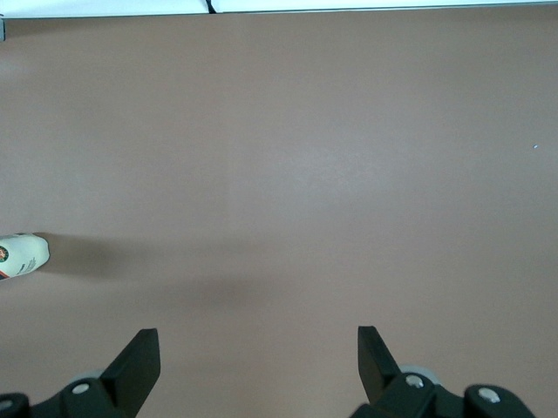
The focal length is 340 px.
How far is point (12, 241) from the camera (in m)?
0.557
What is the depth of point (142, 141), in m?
0.630
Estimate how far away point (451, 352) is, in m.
0.652
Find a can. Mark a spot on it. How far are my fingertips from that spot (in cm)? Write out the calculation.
Where the fingertips would meet: pixel (258, 333), depth ≈ 16.4 cm
Can: pixel (22, 255), depth ≈ 56.3 cm
Forward = object depth − fingertip depth = 56.3 − 16.4 = 39.9 cm
Right of the fingertips ≈ -42.5 cm
Down from the fingertips ≈ 1.7 cm
Distance = √(forward² + right² + down²) = √(39.9² + (-42.5)² + 1.7²) = 58.3 cm
